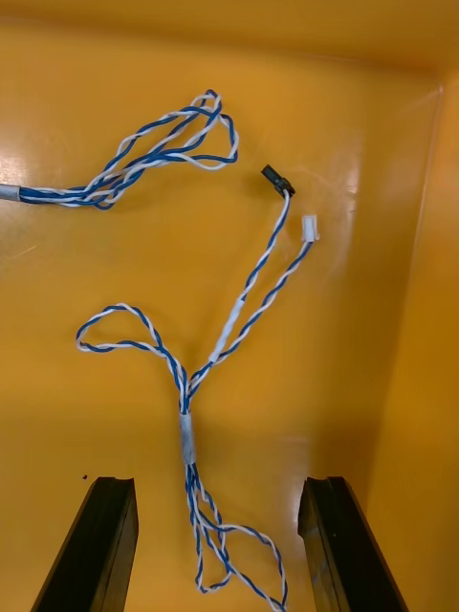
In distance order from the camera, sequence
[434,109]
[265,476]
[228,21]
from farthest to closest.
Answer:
[265,476] → [434,109] → [228,21]

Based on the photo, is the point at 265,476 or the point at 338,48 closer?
the point at 338,48

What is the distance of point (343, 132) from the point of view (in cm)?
12.5

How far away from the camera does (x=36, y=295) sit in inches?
4.94

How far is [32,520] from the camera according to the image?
14.2cm

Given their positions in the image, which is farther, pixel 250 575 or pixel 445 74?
pixel 250 575

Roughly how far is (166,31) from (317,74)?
1.92 inches

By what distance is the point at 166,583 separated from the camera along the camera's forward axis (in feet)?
0.504

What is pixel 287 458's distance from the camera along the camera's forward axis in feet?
0.483

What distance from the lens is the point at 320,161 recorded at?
0.414 ft

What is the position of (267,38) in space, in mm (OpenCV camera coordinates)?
(14, -80, 112)

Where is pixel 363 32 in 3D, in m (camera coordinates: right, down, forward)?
(0.041, -0.080, 0.108)

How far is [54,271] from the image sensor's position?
4.90 inches

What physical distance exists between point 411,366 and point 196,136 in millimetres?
107

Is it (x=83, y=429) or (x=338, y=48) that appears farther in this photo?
(x=83, y=429)

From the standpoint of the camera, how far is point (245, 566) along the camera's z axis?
6.12 inches

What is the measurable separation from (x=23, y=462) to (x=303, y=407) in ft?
0.346

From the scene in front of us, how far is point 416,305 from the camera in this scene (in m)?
0.135

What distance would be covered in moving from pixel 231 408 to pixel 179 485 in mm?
37

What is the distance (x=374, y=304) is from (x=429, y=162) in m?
0.053

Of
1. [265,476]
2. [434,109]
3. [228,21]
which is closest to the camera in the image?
[228,21]

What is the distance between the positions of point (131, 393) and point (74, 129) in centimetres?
8.9

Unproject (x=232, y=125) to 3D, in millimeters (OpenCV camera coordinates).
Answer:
(3, -54, 112)
